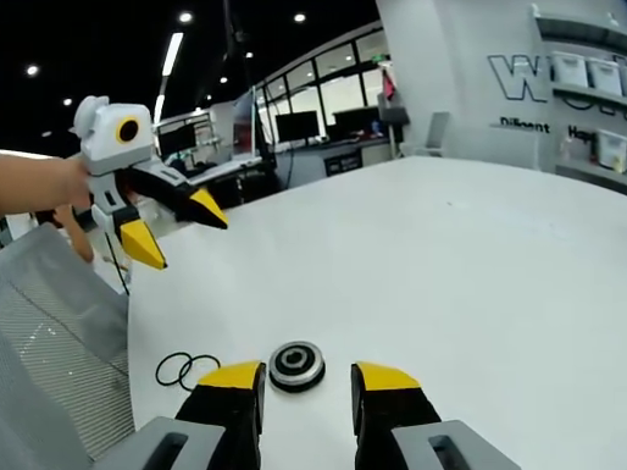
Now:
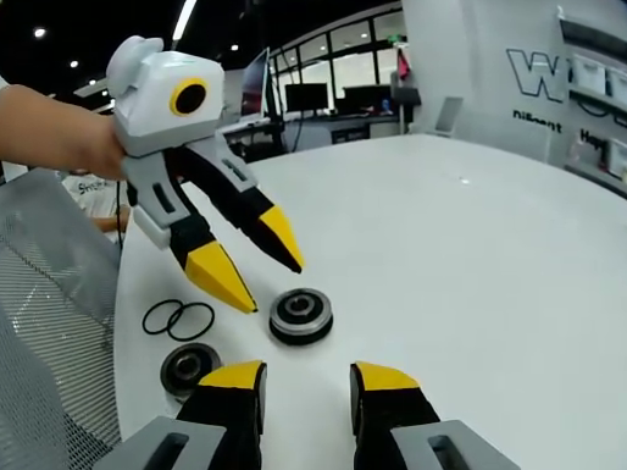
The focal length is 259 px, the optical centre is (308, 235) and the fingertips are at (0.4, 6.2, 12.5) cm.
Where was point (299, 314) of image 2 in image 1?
[294, 366]
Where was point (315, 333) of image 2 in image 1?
[309, 381]
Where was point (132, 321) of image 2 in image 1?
[144, 366]
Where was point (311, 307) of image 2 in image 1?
[305, 359]
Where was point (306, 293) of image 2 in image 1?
[300, 346]
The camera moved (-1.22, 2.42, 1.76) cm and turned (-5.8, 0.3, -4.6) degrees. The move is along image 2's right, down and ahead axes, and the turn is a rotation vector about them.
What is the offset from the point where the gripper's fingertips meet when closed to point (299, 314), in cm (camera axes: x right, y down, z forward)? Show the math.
Match in image 1: (294, 366)
Lens distortion: too large to triangulate
Estimated depth ≈ 16.0 cm
Right of the camera ≈ -0.6 cm
Down from the camera ≈ 5.1 cm
Offset = (right, down, depth) − fingertips = (-0.6, 5.1, 16.0) − (0.4, 6.2, 12.5) = (-1.0, -1.1, 3.5) cm
If I closed now, would that point be between the fingertips? no
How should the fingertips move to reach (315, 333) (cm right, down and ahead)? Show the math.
Match in image 1: (309, 381)
Lens distortion: too large to triangulate
Estimated depth ≈ 15.5 cm
Right of the camera ≈ 0.4 cm
Down from the camera ≈ 6.2 cm
Offset = (right, down, depth) − fingertips = (0.4, 6.2, 15.5) − (0.4, 6.2, 12.5) = (0.0, 0.0, 3.0) cm
If I closed now, would that point be between the fingertips? no
